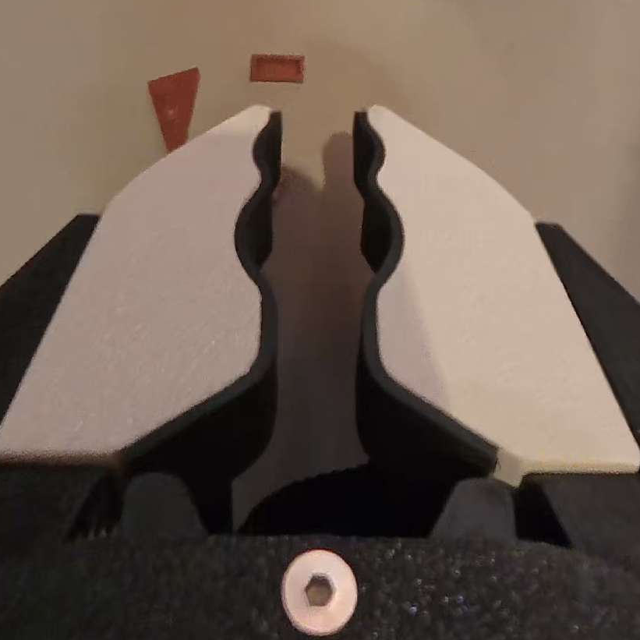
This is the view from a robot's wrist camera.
From this vantage point, how far off is point 432,599?
A: 0.116 metres
B: 0.057 metres
=> B
whether point 105,113 is farther from the viewer than point 638,323
A: Yes
B: No
=> A
I'd like the distance from the camera to point 306,95.
A: 0.174 metres
B: 0.381 metres
=> A
Estimate the camera's range to point 199,18.
A: 0.054 metres
B: 0.174 metres
C: 0.080 metres
D: 0.118 metres
=> B
Tell me the distance from the camera to point 66,609.
A: 0.056 metres
B: 0.032 metres
=> A
Depth estimate for point 514,97, please.
A: 0.378 metres
B: 0.177 metres
C: 0.810 metres
=> B
What distance separates point 432,599 from point 66,609?
A: 0.051 metres
B: 0.028 metres
=> B
